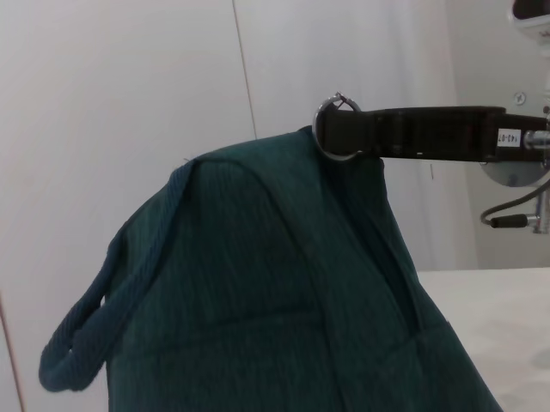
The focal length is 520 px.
Input: For my depth test, please say which of the surface at (136, 202) and the surface at (39, 93) is the farther object.
Output: the surface at (136, 202)
Input: What's the difference between how far the surface at (433, 87) is and how far the surface at (193, 122) is from the camera?
Output: 84.5 cm
Input: Find the depth of the surface at (151, 31).
Output: 56.6 cm
Input: If I'm looking through this camera, how far away is the surface at (132, 34)?
Output: 54.3 cm
Input: In this photo, does the surface at (81, 235) lie less than 71 cm from the point the shot was taken from? Reply YES or NO.
Output: YES
